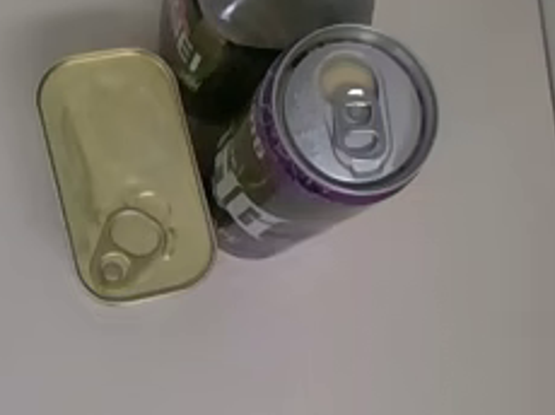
Question: Need to know how long the gold rectangular tin at <109, 107> is before moving on. Give it in centimeters. A rough figure will do. Reply in plain English.
Answer: The longest visible dimension of the gold rectangular tin at <109, 107> is 10 cm.

Question: Give the depth of the can at <336, 131> relative to the camera. Give it in centimeters. A rough figure will do. Reply in plain English.
Answer: The can at <336, 131> is at a depth of 29 cm.

Question: distance from camera to the gold rectangular tin at <109, 107>? Give it in centimeters. A rough figure will do. Reply in plain English.
Answer: The distance from the camera to the gold rectangular tin at <109, 107> is 38 cm.

Question: What's the minimum gripper opening that fits around the gold rectangular tin at <109, 107>? Give it in centimeters. A rough figure will do. Reply in plain English.
Answer: A grasp on the gold rectangular tin at <109, 107> requires a jaw opening of about 5 cm.

Question: What width must the gripper clear to close on the can at <336, 131>? Give it in centimeters. A rough figure will do. Reply in plain English.
Answer: To fit around the can at <336, 131>, the fingers should spread 5 cm.

